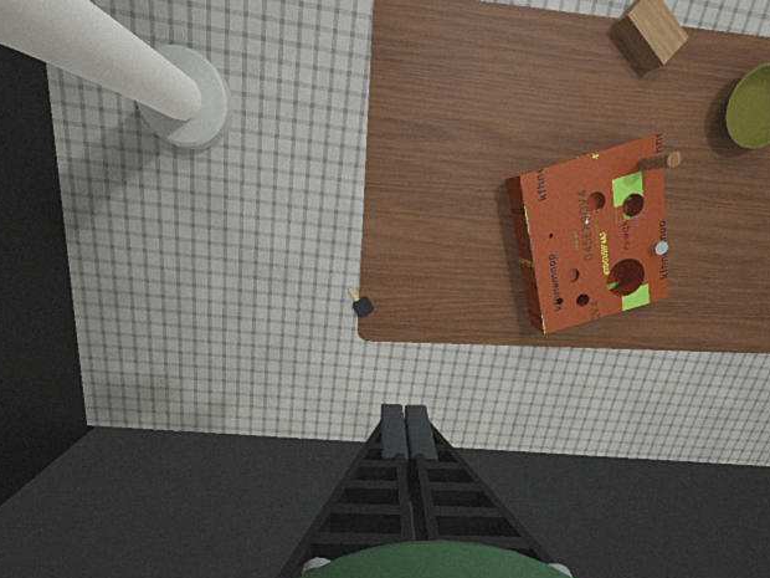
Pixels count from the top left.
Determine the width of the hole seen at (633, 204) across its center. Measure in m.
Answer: Roughly 0.026m.
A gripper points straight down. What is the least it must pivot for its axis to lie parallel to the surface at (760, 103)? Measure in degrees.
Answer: Roughly 90°.
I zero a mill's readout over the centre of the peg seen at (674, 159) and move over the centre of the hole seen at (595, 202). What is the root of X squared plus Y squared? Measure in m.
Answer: Roughly 0.062m.
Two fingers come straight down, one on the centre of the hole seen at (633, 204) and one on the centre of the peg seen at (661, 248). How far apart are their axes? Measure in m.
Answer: Roughly 0.062m.
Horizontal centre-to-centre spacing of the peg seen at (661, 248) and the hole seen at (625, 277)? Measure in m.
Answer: Roughly 0.047m.
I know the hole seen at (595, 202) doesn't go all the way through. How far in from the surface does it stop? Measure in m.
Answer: Roughly 0.009m.
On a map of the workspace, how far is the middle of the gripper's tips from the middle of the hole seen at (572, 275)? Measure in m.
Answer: Roughly 0.242m.
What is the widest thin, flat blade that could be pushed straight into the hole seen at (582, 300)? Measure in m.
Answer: Roughly 0.017m.
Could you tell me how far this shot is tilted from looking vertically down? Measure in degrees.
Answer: Roughly 15°.
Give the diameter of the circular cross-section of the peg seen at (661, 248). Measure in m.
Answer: Roughly 0.015m.
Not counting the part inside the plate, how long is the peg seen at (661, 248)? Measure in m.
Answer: Roughly 0.008m.
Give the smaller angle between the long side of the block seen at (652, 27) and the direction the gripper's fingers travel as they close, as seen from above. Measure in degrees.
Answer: Roughly 38°.
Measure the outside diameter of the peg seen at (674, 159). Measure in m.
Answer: Roughly 0.015m.
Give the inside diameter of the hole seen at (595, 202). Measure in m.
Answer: Roughly 0.023m.
